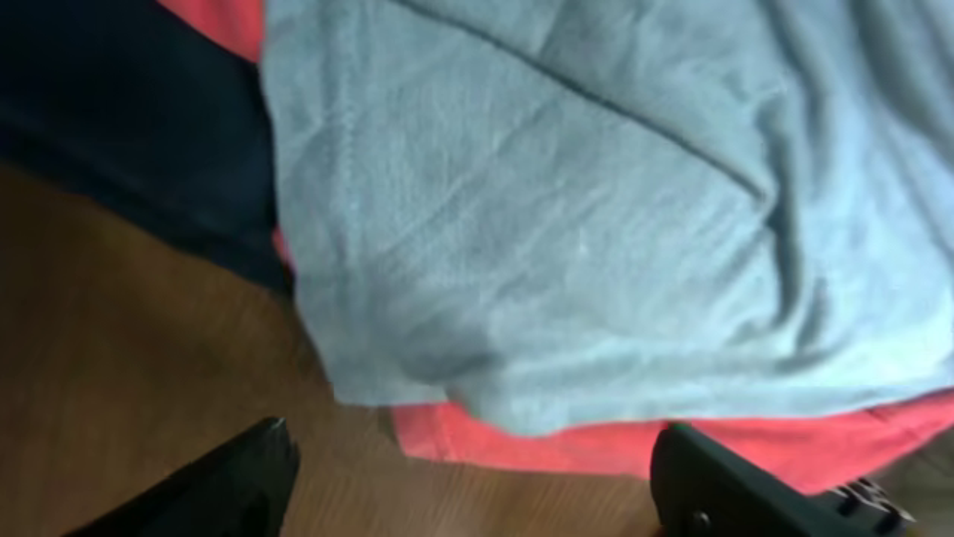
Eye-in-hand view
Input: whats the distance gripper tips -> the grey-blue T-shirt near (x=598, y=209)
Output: 6.7 cm
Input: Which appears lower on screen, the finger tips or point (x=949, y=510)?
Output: point (x=949, y=510)
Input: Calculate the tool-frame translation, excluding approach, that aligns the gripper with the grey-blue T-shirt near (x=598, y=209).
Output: right by 3.2 cm, then up by 3.3 cm
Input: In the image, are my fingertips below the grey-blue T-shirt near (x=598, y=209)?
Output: yes
